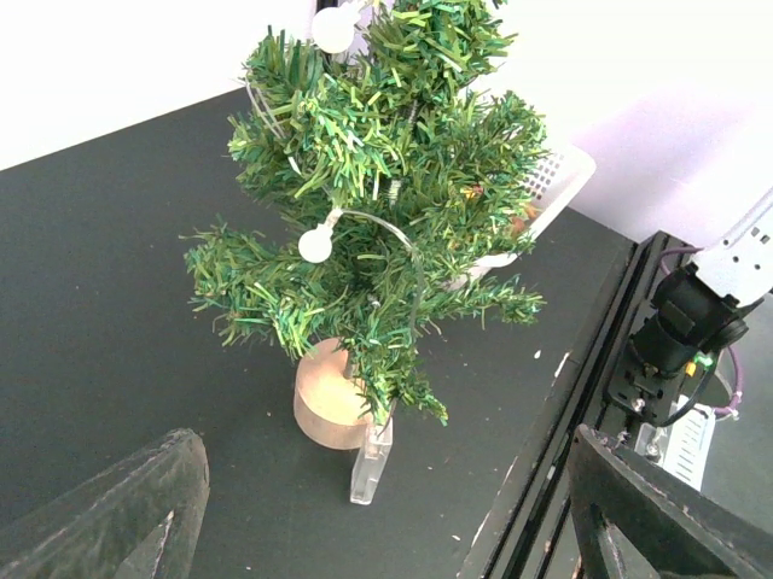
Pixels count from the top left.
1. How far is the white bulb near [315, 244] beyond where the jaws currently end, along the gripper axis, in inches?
5.4 in
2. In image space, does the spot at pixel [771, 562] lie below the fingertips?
yes
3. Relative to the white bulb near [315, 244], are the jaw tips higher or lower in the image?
lower
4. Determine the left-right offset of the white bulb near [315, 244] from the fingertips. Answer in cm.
3.6 cm left
